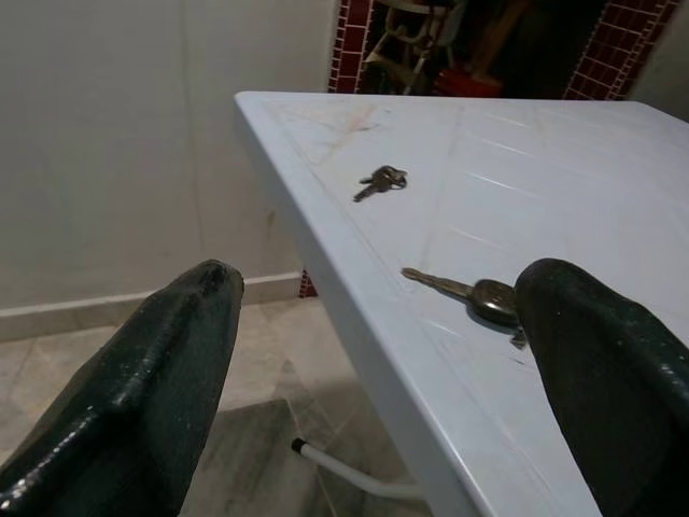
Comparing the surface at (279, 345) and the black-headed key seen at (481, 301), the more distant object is the surface at (279, 345).
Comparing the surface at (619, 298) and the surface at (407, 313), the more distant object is the surface at (407, 313).
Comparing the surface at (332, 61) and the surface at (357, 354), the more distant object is the surface at (332, 61).
